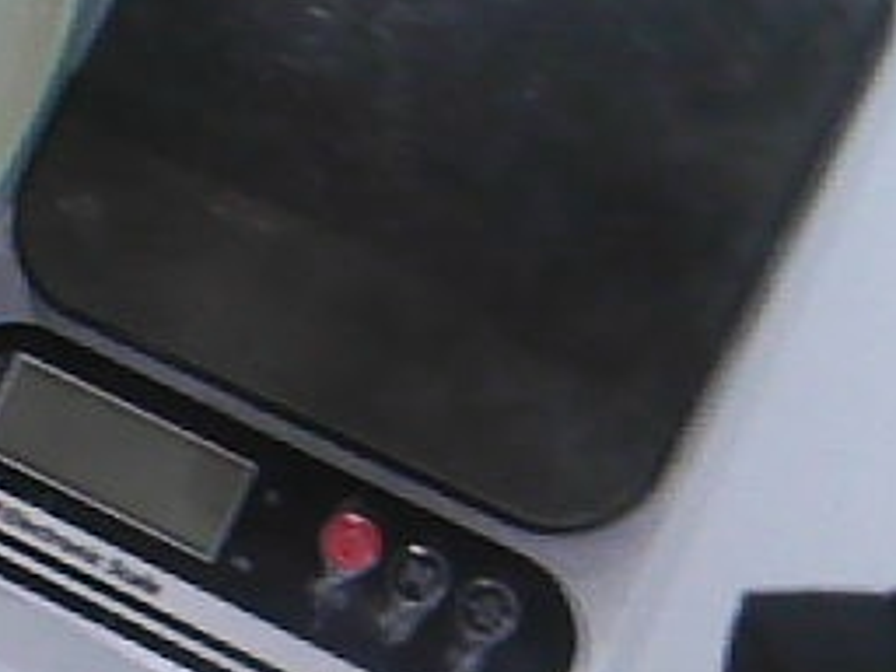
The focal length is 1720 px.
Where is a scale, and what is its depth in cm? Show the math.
Pixel: (456, 103)
Opposite edges: (75, 72), (719, 364)
Size in the image = √((719 − 75)² + (364 − 72)²) = 707 px
Real size ≈ 13.5 cm
Distance = focal length × real size ÷ size in the image = 1720 × 13.5 ÷ 707 = 32.8 cm
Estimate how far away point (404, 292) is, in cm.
32.7
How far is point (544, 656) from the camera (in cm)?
32.8
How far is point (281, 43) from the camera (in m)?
0.335
